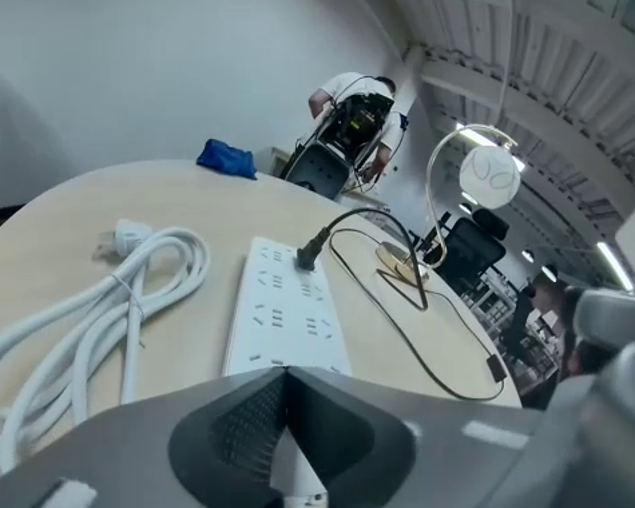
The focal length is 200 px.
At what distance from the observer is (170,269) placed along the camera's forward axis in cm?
13.5

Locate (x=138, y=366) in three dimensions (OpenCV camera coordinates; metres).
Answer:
(-0.094, 0.059, 0.072)

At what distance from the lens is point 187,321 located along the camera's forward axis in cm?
11.1

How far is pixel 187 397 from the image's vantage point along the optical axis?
0.054 metres

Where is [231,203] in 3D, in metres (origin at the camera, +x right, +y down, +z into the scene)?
(-0.136, -0.083, 0.305)

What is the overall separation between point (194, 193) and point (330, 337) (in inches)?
11.41

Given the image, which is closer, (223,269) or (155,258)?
(155,258)

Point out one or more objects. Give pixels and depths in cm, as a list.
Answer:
- plug (312, 250): 20.4 cm

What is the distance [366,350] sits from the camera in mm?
181

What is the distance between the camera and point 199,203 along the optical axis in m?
0.255

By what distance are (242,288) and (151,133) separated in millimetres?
1531

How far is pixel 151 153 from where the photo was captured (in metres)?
1.034

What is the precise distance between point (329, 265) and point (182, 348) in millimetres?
221

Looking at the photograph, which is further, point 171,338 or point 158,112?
point 158,112

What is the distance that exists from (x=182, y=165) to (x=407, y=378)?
0.534m

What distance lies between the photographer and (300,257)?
20.2 cm

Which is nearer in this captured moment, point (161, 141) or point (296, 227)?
point (296, 227)

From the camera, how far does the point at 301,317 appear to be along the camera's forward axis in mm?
149
